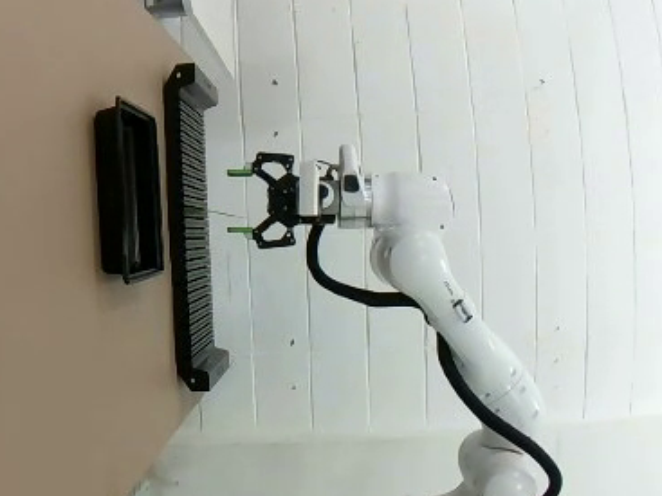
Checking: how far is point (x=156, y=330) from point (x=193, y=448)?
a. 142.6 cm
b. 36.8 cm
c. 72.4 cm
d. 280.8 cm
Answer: a
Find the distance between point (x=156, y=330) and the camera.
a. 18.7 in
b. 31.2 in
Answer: b
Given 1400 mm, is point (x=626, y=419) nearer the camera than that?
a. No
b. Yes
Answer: a
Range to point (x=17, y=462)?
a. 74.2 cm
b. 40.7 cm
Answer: b
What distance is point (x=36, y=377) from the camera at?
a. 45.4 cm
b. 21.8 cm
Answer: a
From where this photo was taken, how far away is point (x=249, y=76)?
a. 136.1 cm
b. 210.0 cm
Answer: b
